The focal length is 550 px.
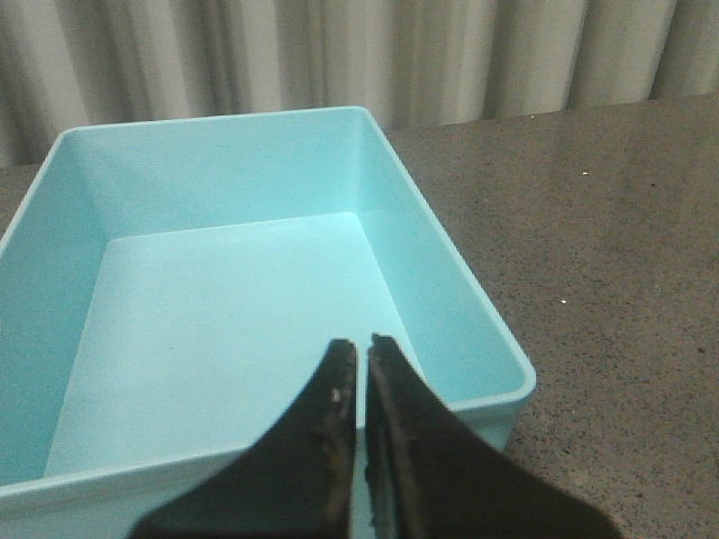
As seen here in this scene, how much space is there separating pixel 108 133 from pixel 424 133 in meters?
0.37

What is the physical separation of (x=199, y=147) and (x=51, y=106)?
0.786 feet

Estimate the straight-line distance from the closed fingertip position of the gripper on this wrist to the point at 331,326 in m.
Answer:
0.27

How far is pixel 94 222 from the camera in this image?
1.438 ft

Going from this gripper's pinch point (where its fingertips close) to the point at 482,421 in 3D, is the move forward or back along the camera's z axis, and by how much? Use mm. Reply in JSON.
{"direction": "forward", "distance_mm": 98}

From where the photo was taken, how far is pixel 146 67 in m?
0.59

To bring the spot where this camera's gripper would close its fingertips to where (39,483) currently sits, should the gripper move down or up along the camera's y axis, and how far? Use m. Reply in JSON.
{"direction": "down", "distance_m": 0.045}

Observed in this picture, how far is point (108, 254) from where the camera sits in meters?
0.45

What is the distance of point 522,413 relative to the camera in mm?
330

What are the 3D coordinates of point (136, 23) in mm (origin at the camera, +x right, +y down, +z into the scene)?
(-225, -226, 563)

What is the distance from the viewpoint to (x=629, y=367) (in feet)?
1.19

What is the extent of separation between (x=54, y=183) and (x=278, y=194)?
0.552 ft

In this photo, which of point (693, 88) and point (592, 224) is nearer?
point (592, 224)

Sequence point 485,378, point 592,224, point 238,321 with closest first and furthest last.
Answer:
point 485,378 < point 238,321 < point 592,224

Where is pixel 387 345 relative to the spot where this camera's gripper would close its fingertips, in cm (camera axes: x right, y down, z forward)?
(0.6, -1.4, -0.8)

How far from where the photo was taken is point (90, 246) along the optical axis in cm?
42.0

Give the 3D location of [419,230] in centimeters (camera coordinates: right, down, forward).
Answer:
(3.6, -1.0, 33.4)

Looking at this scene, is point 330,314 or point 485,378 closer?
point 485,378

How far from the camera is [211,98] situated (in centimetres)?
62.3

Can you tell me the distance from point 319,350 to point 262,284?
0.270 feet

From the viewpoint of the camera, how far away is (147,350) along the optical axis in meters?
0.36

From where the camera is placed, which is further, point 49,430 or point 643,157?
point 643,157

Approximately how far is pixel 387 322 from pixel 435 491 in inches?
12.92

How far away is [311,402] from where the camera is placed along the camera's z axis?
8.3 centimetres

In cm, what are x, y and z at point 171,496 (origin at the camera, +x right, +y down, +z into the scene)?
(-6.8, 9.0, 20.2)

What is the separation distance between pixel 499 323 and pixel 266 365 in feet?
0.55

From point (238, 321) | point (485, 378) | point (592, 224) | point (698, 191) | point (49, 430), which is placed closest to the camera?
point (485, 378)
